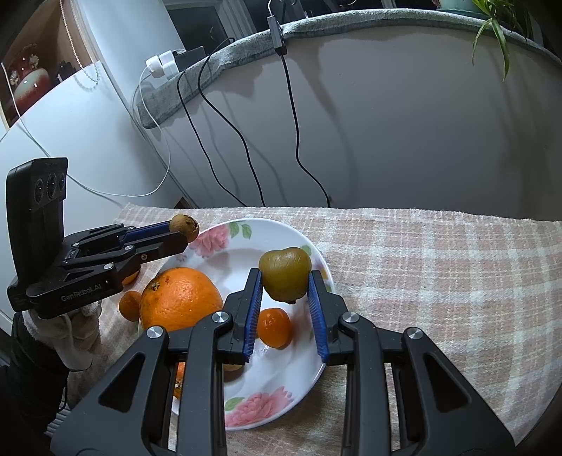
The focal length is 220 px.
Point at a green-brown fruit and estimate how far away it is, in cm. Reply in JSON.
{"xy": [184, 223], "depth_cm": 16.8}
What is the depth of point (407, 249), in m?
0.159
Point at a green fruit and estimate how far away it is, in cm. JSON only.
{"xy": [285, 269], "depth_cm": 11.4}
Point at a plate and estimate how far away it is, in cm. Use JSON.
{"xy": [260, 391], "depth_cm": 10.5}
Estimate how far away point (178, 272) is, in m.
0.147
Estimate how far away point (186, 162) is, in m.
0.518
